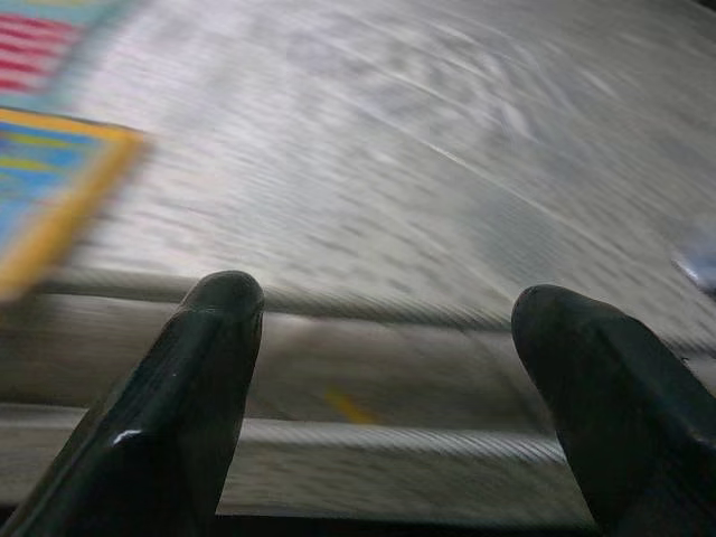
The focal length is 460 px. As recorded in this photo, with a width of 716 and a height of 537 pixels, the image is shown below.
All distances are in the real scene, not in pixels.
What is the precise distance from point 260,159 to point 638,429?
28.0cm

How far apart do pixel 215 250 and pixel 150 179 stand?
7.4 centimetres

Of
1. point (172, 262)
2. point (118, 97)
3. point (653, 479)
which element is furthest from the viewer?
point (118, 97)

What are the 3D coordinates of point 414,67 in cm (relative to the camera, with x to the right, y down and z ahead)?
(5.8, -21.5, 49.2)

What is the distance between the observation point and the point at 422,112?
0.406m

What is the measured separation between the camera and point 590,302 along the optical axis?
0.087 m

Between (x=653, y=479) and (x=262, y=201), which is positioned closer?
(x=653, y=479)

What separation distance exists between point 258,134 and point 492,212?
17.3cm

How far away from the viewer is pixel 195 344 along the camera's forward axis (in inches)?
2.73

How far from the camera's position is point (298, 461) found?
0.219m

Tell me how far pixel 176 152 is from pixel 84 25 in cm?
22.7

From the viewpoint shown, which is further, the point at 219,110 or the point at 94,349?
the point at 219,110

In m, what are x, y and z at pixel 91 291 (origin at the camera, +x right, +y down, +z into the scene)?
(-0.118, 0.011, 0.200)

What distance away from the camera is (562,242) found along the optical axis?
29.3 cm

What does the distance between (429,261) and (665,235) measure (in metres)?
0.192

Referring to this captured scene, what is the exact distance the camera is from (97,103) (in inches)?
12.58

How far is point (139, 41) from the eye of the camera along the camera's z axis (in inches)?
16.08

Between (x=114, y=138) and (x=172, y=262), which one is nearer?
(x=172, y=262)

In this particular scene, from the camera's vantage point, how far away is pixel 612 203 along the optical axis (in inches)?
13.58

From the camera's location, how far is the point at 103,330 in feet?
0.643

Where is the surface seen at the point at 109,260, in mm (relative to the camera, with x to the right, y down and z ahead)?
(-119, -3, 216)

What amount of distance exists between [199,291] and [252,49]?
16.81 inches

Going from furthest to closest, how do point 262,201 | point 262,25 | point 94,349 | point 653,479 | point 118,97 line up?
point 262,25 → point 118,97 → point 262,201 → point 94,349 → point 653,479
